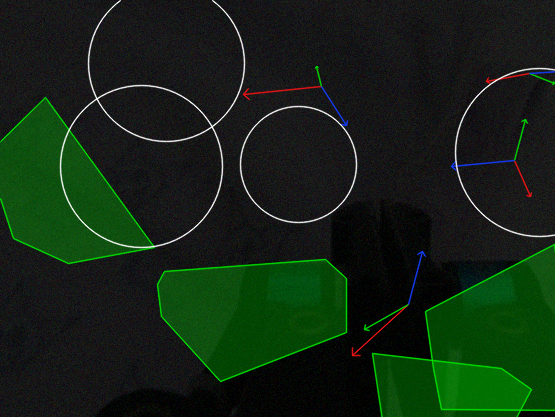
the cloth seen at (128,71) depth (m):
0.19
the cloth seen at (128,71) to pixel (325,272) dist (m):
0.14
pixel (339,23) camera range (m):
0.17
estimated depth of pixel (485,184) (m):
0.14
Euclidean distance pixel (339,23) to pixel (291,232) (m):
0.08
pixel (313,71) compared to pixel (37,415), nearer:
pixel (37,415)
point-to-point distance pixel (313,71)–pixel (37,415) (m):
0.14
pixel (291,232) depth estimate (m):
0.14
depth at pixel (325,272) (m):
0.08
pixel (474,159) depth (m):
0.14
